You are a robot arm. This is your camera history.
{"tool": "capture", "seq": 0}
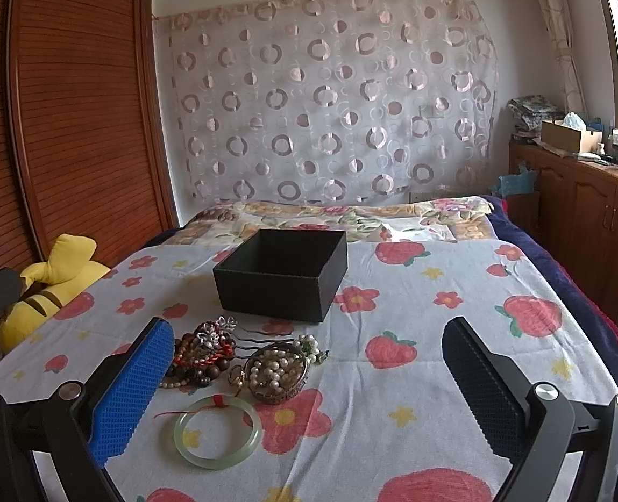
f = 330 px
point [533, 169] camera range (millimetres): 1649
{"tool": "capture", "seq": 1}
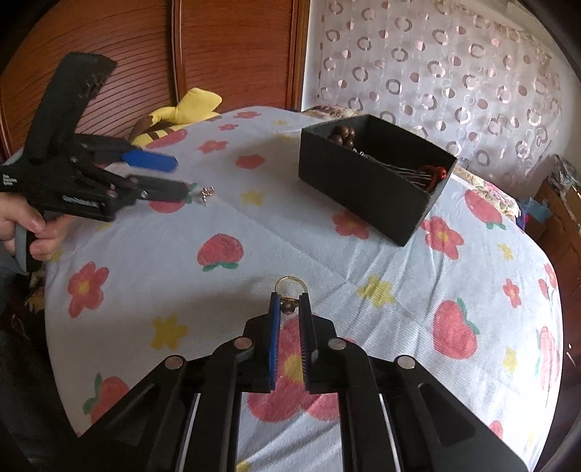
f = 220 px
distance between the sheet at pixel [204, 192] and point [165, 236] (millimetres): 60
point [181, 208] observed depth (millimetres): 192
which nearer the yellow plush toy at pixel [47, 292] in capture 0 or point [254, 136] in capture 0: yellow plush toy at pixel [47, 292] in capture 0
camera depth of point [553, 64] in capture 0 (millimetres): 1603
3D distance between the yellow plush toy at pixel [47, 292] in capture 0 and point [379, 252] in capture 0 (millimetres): 769
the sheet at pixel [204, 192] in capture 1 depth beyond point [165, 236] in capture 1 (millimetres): 35
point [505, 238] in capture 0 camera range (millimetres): 1064
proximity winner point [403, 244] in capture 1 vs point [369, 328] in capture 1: point [369, 328] in capture 1
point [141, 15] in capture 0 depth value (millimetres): 1076
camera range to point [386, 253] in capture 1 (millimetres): 167
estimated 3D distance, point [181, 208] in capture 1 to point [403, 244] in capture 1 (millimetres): 200
